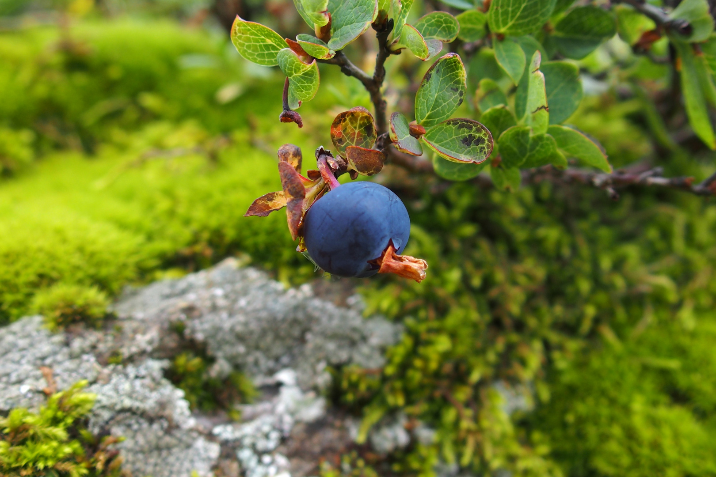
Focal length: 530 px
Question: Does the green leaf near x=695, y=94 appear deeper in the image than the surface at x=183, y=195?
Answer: no

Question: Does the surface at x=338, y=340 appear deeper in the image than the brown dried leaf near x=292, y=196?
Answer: yes

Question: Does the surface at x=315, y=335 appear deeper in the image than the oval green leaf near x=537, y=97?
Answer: yes

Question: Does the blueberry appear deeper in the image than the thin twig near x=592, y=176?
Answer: no

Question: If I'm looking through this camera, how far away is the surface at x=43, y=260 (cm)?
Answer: 6.8

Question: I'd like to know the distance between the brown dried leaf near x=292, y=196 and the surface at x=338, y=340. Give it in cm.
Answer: 3.2

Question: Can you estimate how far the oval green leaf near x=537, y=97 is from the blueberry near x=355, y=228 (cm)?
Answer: 2.3

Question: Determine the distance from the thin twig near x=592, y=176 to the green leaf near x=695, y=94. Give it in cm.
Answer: 1.4

